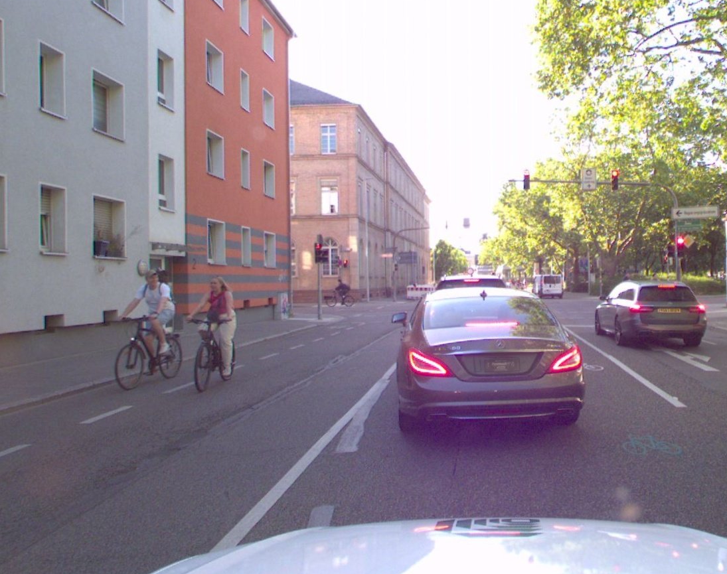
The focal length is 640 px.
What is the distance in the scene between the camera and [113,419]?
8335mm

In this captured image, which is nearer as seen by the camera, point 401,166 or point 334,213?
point 334,213

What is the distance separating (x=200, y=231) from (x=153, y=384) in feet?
32.5

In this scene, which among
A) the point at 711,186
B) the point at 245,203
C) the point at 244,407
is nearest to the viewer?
the point at 244,407

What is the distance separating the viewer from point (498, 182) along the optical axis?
69.9 metres

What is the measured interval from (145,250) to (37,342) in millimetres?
4073

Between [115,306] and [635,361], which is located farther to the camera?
[115,306]

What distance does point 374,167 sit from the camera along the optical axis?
53.6 m

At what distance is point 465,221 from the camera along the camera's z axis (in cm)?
4750

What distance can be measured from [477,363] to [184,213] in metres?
15.2

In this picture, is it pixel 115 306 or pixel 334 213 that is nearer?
pixel 115 306

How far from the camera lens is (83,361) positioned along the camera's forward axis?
1374cm

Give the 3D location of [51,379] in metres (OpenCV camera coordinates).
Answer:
(-4.90, 1.48, 11.61)

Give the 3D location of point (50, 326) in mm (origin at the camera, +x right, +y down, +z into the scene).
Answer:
(-6062, 764, 14286)

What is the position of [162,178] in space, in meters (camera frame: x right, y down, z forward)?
(-5.26, -2.95, 18.82)

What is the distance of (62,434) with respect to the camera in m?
7.67

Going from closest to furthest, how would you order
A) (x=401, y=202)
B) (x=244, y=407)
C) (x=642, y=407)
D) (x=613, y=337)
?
(x=642, y=407), (x=244, y=407), (x=613, y=337), (x=401, y=202)

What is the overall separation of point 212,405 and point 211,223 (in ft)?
44.8

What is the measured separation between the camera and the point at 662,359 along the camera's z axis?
11.1 metres

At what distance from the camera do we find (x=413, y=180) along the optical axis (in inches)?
3001

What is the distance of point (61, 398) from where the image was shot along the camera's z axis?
1032 centimetres

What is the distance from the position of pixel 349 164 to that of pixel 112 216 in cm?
3006

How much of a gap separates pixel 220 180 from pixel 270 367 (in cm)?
1078
